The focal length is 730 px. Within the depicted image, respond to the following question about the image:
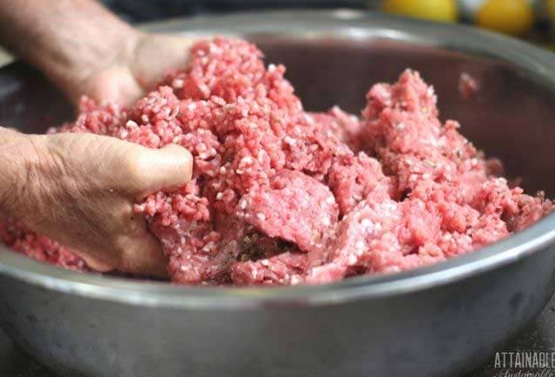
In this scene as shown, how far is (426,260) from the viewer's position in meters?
1.25

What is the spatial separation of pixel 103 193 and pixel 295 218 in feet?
1.20

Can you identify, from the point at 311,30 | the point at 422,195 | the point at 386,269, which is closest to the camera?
the point at 386,269

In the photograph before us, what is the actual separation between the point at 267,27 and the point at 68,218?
0.97 m

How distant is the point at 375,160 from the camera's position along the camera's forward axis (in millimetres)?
1560

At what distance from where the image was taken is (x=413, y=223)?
134 centimetres

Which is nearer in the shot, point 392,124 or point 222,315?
point 222,315

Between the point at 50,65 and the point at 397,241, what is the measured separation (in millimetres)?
1136

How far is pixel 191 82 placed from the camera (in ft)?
5.45

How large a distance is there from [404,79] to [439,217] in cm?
45

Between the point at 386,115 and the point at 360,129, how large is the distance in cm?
11

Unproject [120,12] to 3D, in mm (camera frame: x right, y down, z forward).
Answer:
(-748, -837, 3484)

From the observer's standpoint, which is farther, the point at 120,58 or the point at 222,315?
the point at 120,58

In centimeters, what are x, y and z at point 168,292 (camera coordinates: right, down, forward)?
(-15, 14, 101)

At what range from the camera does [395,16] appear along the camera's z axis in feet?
7.09

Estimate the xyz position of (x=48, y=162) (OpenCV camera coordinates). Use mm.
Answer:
(-436, -50, 1392)

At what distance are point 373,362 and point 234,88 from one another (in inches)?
28.6

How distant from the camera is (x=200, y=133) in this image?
1.49m

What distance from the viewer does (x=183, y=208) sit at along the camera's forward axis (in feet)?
4.63

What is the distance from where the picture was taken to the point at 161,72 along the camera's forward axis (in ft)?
6.14

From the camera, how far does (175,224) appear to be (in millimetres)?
1423

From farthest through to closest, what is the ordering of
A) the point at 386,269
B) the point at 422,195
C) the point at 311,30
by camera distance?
the point at 311,30
the point at 422,195
the point at 386,269
